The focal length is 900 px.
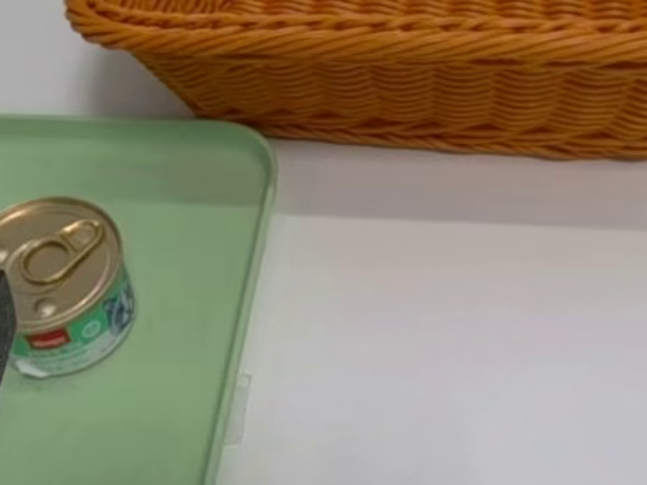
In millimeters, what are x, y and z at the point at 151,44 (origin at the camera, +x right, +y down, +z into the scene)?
(-66, -75, 348)

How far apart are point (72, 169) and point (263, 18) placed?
134 mm

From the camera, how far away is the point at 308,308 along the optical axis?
0.365m

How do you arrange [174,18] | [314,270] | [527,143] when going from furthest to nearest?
[527,143]
[314,270]
[174,18]

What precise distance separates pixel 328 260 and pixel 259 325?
4.3cm

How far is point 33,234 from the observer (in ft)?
1.156

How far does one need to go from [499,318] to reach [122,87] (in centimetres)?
23.0

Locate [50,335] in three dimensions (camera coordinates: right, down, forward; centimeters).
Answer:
(-10.1, 3.4, 32.6)

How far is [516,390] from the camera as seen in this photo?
1.099 feet

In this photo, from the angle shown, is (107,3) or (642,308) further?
(107,3)

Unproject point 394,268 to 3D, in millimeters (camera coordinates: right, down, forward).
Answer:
(29, 12, 377)

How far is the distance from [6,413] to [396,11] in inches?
10.78

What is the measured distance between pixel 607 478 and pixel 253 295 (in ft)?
0.506

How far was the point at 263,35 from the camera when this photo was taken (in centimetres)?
34.1

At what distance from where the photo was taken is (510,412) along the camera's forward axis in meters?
0.329

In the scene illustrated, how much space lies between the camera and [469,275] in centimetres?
37.2

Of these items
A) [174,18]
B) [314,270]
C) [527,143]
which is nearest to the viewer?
[174,18]

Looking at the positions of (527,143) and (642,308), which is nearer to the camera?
(642,308)

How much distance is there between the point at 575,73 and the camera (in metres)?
0.350

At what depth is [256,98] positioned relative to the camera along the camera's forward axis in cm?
39.9

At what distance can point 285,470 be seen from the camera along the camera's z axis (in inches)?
12.51

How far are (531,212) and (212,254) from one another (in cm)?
13.8
